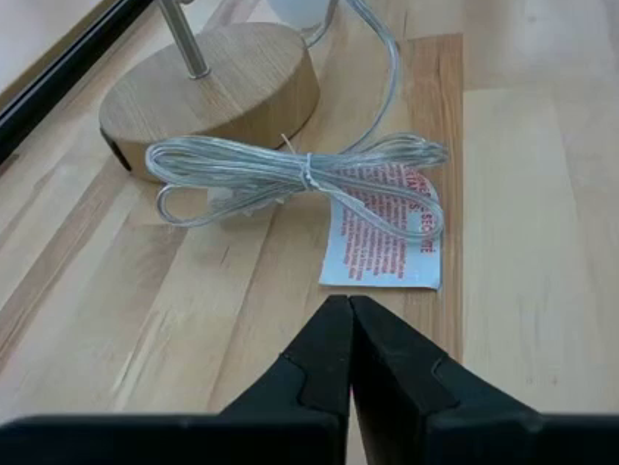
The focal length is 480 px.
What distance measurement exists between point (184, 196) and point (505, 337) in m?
0.180

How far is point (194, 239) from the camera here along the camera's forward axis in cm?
24.4

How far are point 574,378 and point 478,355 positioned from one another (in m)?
0.030

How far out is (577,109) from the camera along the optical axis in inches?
9.43

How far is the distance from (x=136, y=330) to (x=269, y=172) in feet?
0.304

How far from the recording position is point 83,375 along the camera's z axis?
202mm

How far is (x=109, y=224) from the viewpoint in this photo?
0.883 feet

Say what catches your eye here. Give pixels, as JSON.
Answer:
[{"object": "bundled clear cable", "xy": [302, 169]}]

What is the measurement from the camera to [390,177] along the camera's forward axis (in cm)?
21.9

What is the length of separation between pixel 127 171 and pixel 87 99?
13.5 centimetres

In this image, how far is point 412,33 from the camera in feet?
1.089

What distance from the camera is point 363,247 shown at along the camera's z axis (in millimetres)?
212

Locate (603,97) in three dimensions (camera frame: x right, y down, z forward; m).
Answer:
(0.149, -0.068, 0.241)

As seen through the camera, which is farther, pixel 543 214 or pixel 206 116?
pixel 206 116

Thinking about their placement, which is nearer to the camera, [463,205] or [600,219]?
[600,219]

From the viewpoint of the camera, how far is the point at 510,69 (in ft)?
0.903

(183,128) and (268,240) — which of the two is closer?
(268,240)

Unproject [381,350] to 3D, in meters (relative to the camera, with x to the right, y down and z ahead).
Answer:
(0.011, 0.019, 0.076)
